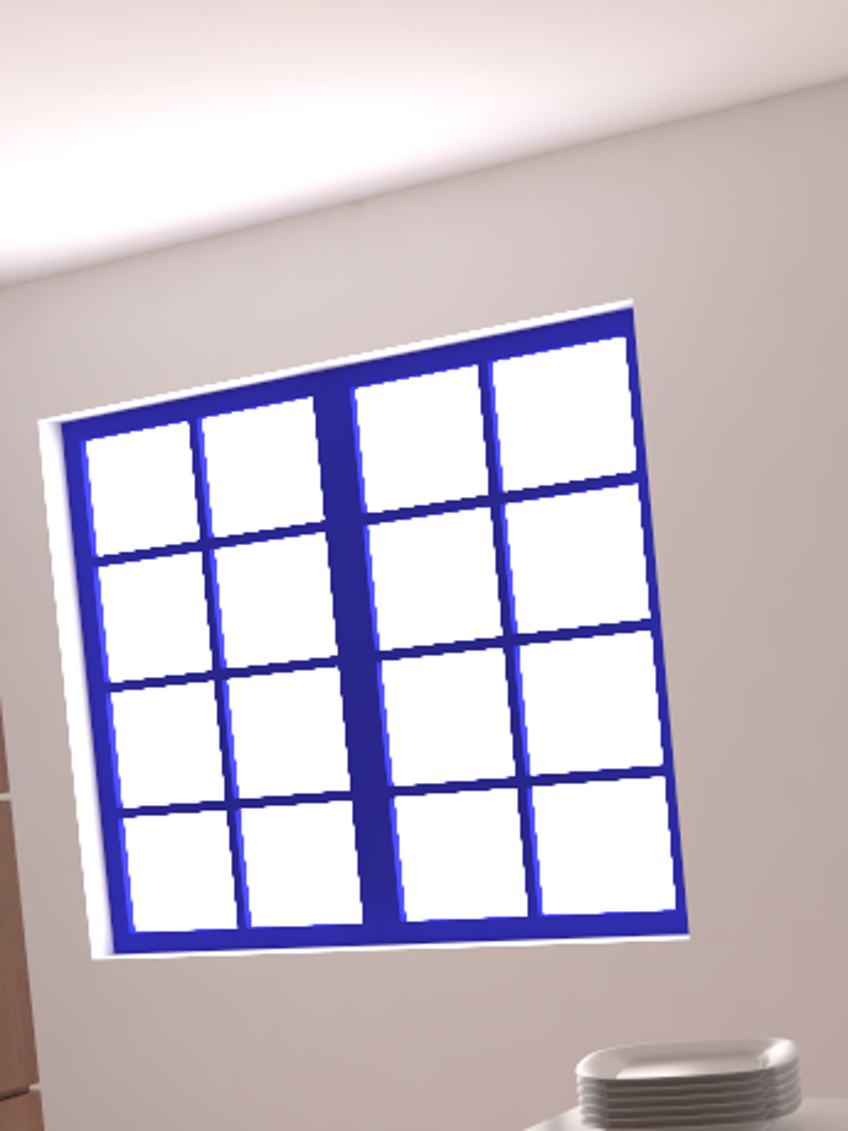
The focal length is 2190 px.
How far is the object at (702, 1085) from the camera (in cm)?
228.0
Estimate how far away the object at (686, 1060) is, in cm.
227.9
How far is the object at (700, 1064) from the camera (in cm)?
228.0
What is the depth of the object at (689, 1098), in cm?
228.1
